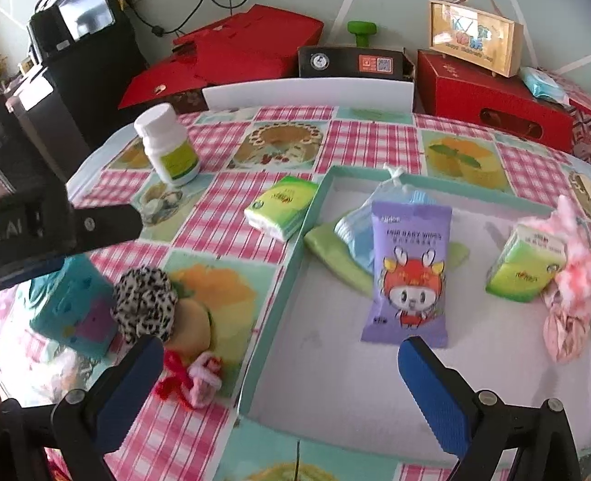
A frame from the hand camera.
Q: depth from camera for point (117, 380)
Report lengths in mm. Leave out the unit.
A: 66
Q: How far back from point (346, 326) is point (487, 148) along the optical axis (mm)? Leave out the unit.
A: 113
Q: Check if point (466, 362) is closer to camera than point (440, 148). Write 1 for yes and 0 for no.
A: 1
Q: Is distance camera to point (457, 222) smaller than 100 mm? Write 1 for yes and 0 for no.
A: 0
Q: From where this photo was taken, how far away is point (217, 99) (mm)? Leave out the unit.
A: 508
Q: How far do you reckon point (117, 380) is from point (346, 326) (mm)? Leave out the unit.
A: 158
